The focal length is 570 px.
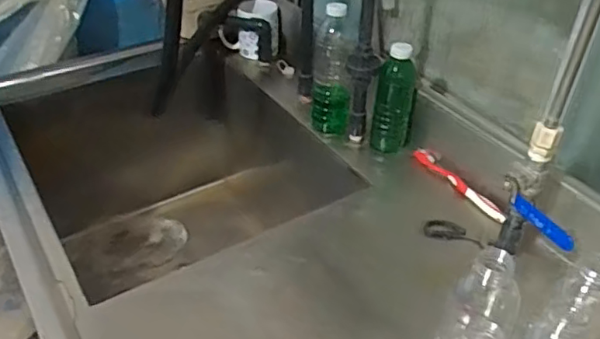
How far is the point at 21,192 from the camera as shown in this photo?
31.79 inches

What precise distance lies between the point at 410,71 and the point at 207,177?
632 mm

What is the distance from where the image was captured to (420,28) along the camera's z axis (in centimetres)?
103.7

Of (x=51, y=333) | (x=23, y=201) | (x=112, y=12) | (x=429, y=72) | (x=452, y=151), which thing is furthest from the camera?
(x=112, y=12)

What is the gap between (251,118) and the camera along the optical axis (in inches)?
46.79

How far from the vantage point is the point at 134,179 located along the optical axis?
4.240 feet

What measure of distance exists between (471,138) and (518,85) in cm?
13.8

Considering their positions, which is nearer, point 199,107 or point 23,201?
point 23,201

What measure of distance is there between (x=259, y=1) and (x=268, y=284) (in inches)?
26.07

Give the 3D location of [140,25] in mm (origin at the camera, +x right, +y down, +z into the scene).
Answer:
(-405, -367, 1450)

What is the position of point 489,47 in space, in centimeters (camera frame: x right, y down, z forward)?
(30.6, -19.6, 91.7)

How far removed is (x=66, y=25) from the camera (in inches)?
47.28

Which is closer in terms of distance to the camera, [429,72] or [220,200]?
[429,72]

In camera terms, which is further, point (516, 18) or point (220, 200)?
point (220, 200)

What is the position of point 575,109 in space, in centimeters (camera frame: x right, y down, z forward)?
(37.0, -8.1, 76.4)

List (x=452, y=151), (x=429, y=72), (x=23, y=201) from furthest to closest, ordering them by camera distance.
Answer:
(x=429, y=72), (x=452, y=151), (x=23, y=201)

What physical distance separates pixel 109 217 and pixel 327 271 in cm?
73.0

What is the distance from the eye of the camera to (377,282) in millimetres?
964

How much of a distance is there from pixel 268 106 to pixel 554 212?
0.61 metres

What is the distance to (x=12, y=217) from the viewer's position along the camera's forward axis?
0.79 metres

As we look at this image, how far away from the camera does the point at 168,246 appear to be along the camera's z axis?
4.021ft

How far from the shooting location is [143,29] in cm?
146.0

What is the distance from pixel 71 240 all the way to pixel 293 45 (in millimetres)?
638
